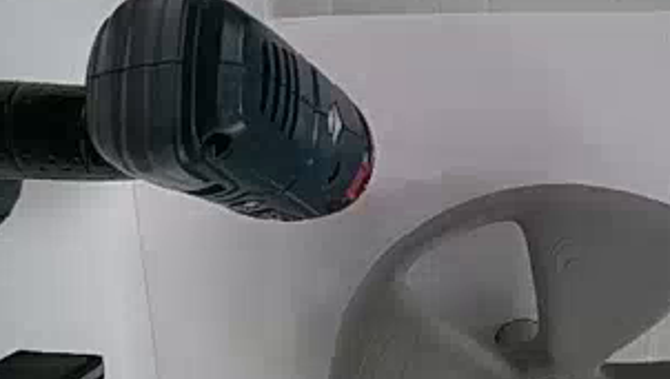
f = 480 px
If I drew a straight line from the drill near (240, 114) to the spot at pixel (149, 145), how long would it be? (Use "none" if it's out of view.)
Answer: 0.7 inches
What distance is the spot at pixel (289, 23) from the camera at?
Answer: 12.8 inches
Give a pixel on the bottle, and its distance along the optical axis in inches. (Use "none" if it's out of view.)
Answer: none
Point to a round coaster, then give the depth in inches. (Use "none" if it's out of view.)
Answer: none
